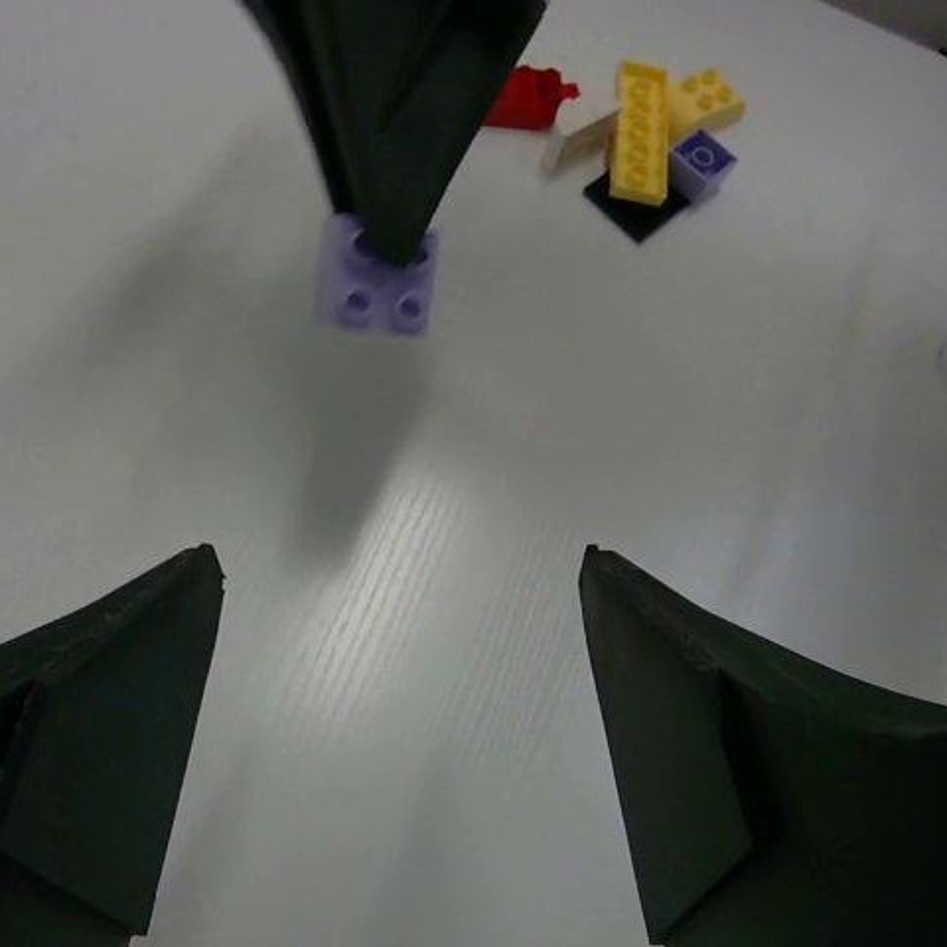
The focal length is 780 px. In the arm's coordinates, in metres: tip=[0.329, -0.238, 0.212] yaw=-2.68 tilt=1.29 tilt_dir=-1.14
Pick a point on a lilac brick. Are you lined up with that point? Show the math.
Lilac brick: pixel (369, 294)
Where the gripper would land if lowered vertically: (368, 709)
Offset right in the picture ≈ -0.006 m
Offset up in the picture ≈ 0.098 m
Picture right, in the arm's axes = (cos(yaw), sin(yaw)) = (cos(-2.68), sin(-2.68)) = (-0.895, -0.445)
Picture up, in the arm's axes = (-sin(yaw), cos(yaw)) = (0.445, -0.895)
Move = offset right × picture right + offset up × picture up = -0.006 × (-0.895, -0.445) + 0.098 × (0.445, -0.895) = (0.049, -0.085) m
Goal = tip + move = (0.329, -0.238) + (0.049, -0.085) = (0.378, -0.323) m
Length of the move = √(0.049² + (-0.085)²) = 0.098 m
Lined up (within 0.02 m)? 0.098 ≥ 0.02, so no
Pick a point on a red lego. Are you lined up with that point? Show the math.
Red lego: pixel (527, 107)
Where the gripper would land if lowered vertically: (368, 709)
Offset right in the picture ≈ 0.086 m
Offset up in the picture ≈ 0.344 m
Picture right, in the arm's axes = (cos(yaw), sin(yaw)) = (cos(-2.68), sin(-2.68)) = (-0.895, -0.445)
Picture up, in the arm's axes = (-sin(yaw), cos(yaw)) = (0.445, -0.895)
Move = offset right × picture right + offset up × picture up = 0.086 × (-0.895, -0.445) + 0.344 × (0.445, -0.895) = (0.076, -0.346) m
Goal = tip + move = (0.329, -0.238) + (0.076, -0.346) = (0.405, -0.584) m
Length of the move = √(0.076² + (-0.346)²) = 0.354 m
Lined up (within 0.02 m)? 0.354 ≥ 0.02, so no
